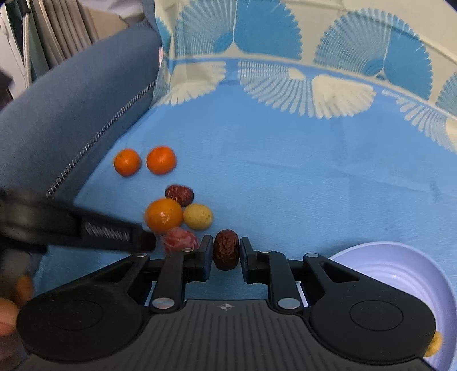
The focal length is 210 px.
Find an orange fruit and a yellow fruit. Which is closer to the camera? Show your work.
Orange fruit: pixel (160, 160), depth ≈ 25.1 cm
Yellow fruit: pixel (197, 215), depth ≈ 20.0 cm
Comparison: 20.0 < 25.1
Answer: yellow fruit
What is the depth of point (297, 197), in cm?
21.9
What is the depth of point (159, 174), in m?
0.267
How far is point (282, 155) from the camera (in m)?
0.257
